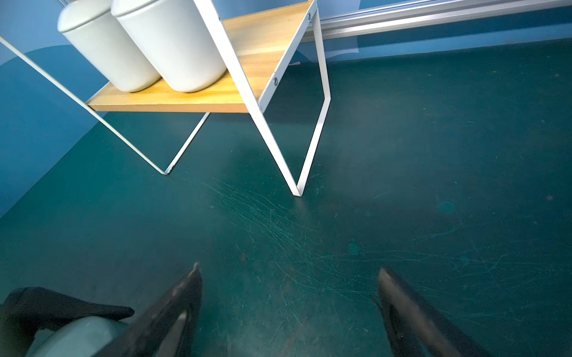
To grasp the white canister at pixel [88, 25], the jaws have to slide left.
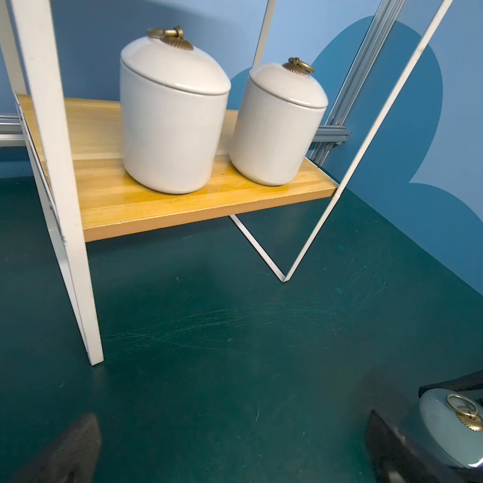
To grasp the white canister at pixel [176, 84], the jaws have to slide left.
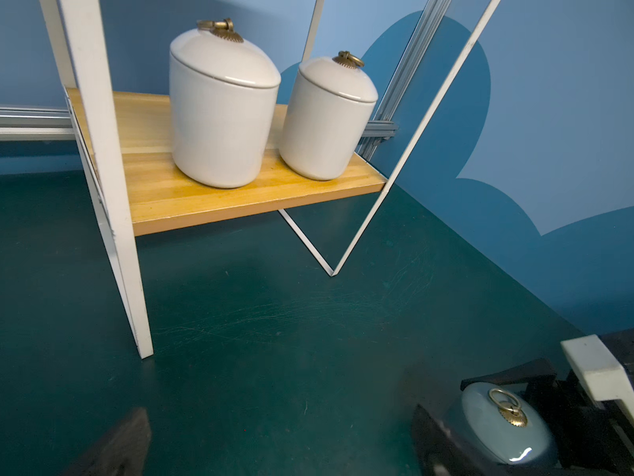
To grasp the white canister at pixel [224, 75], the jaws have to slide left.
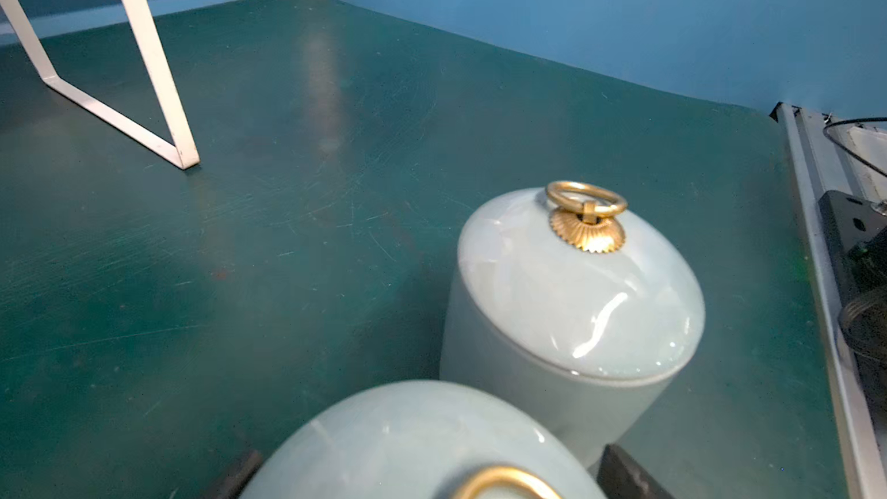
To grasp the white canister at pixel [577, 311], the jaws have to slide right.
